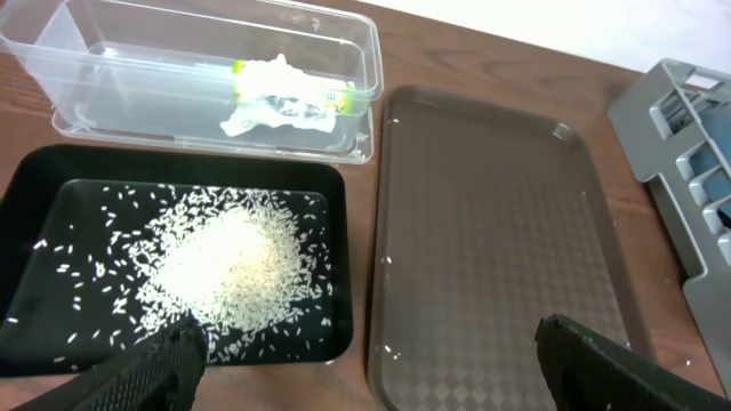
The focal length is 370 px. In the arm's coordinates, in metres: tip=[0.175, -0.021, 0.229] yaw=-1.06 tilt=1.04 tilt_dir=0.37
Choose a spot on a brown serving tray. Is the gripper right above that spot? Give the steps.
Brown serving tray: at (498, 255)
Going straight down, the gripper lands at: (291, 406)
Gap right in the image: about 0.207 m
Gap up in the image: about 0.153 m
Image right, in the arm's axes = (cos(yaw), sin(yaw)) = (cos(-1.06), sin(-1.06)) = (0.489, -0.872)
Image up, in the arm's axes = (-sin(yaw), cos(yaw)) = (0.872, 0.489)
Move = gap right * image right + gap up * image up = 0.207 * (0.489, -0.872) + 0.153 * (0.872, 0.489) = (0.235, -0.106) m
Goal = tip + move = (0.175, -0.021) + (0.235, -0.106) = (0.410, -0.127) m
Length of the move = sqrt(0.235^2 + (-0.106)^2) = 0.258 m
Lined up (within 0.02 m)? 0.258 >= 0.02, so no
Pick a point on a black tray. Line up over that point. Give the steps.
Black tray: at (57, 195)
Going straight down, the gripper lands at: (291, 406)
Gap right in the image: about -0.230 m
Gap up in the image: about 0.162 m
Image right, in the arm's axes = (cos(yaw), sin(yaw)) = (cos(-1.06), sin(-1.06)) = (0.489, -0.872)
Image up, in the arm's axes = (-sin(yaw), cos(yaw)) = (0.872, 0.489)
Move = gap right * image right + gap up * image up = -0.230 * (0.489, -0.872) + 0.162 * (0.872, 0.489) = (0.029, 0.280) m
Goal = tip + move = (0.175, -0.021) + (0.029, 0.280) = (0.204, 0.259) m
Length of the move = sqrt(0.029^2 + 0.280^2) = 0.281 m
Already lined up (within 0.02 m)? 0.281 >= 0.02, so no
